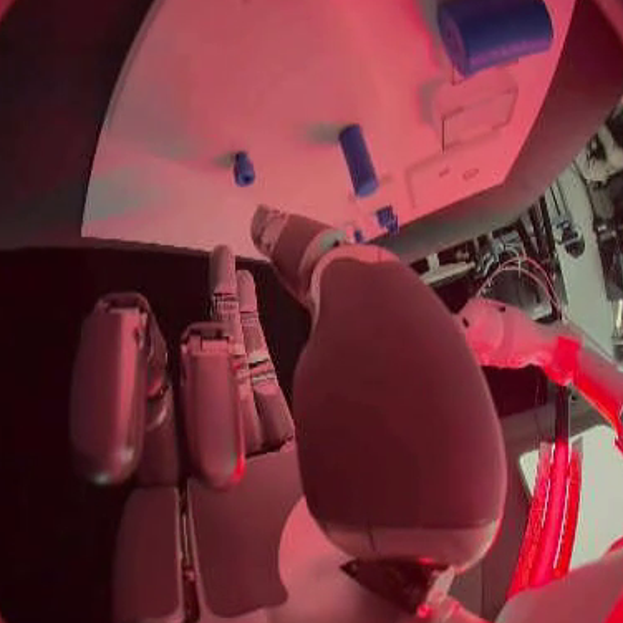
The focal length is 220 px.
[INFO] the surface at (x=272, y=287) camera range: 0.387 meters
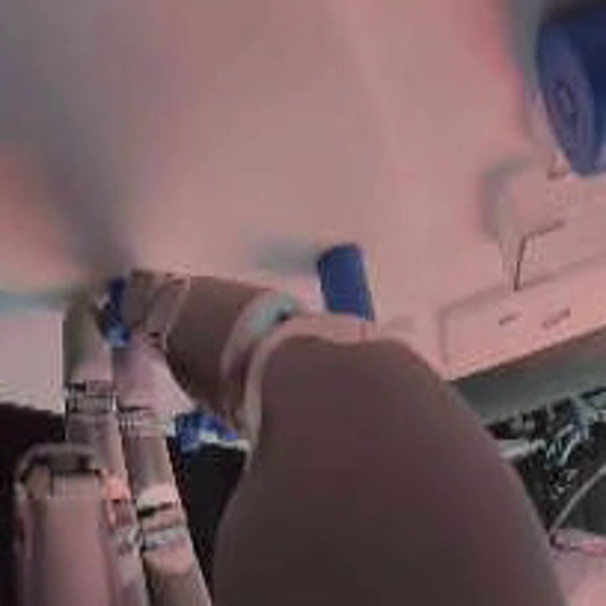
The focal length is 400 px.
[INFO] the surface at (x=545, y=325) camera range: 0.261 meters
